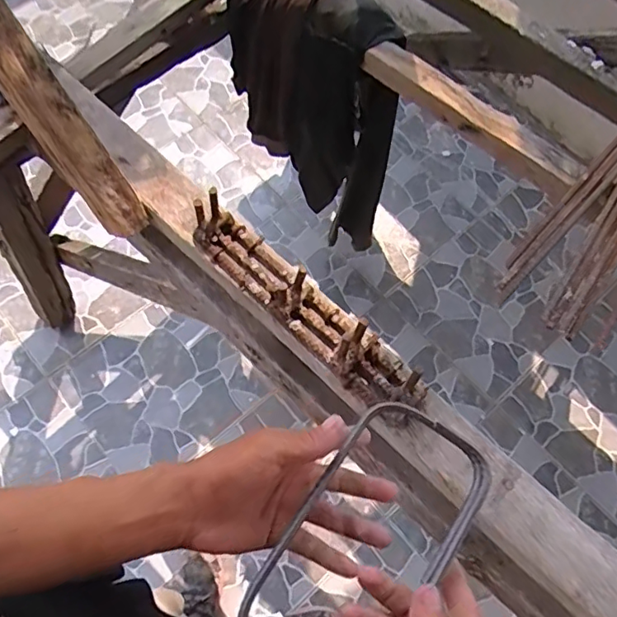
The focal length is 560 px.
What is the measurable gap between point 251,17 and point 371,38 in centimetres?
20.1

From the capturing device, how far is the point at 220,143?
1.737 metres

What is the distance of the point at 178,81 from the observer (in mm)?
1789

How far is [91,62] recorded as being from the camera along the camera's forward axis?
0.879 meters

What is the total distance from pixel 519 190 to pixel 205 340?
102.8 centimetres

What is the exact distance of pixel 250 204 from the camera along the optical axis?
1652 mm

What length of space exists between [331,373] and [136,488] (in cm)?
28.9

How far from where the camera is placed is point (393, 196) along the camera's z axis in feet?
5.475

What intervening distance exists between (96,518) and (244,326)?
1.249ft

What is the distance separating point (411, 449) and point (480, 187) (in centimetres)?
129.8

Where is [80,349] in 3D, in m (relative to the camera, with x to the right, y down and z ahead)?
(-0.607, 0.109, 1.500)

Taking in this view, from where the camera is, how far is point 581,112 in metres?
1.755

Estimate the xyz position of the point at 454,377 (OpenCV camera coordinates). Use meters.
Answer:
(0.382, 0.180, 1.472)

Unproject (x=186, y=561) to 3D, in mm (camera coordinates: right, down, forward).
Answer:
(-268, 553, 1233)

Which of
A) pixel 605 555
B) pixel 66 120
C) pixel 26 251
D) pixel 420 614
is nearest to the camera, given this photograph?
pixel 420 614

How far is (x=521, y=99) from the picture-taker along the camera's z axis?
1.780m

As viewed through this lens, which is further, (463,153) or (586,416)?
(463,153)

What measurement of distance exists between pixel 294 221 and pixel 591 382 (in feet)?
3.016

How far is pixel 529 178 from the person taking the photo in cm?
168.5

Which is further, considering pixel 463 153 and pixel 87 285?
pixel 463 153

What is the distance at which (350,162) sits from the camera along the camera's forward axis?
1.159 metres

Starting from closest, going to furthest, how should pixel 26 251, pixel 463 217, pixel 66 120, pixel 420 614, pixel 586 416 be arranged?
pixel 420 614 < pixel 66 120 < pixel 26 251 < pixel 586 416 < pixel 463 217
